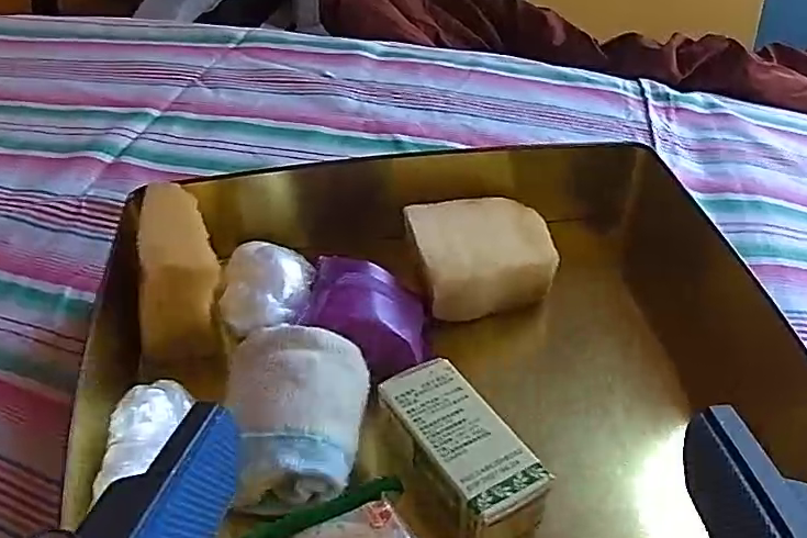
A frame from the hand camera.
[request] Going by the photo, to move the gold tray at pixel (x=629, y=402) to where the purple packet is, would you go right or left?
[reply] left
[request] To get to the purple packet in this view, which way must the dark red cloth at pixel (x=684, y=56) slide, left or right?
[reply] left
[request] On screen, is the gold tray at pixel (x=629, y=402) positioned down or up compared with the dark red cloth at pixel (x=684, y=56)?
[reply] down
